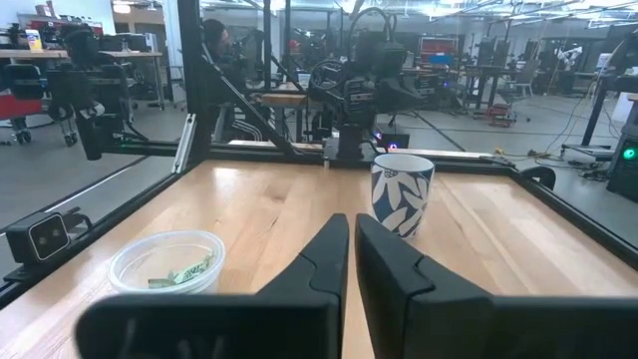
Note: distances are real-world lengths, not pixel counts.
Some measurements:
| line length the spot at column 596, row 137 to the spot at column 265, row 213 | 5.36 m |
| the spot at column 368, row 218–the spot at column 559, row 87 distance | 5.93 m |
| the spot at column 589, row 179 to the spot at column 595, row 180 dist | 0.05 m |
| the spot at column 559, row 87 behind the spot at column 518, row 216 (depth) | 4.12 m |
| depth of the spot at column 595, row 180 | 3.49 m |
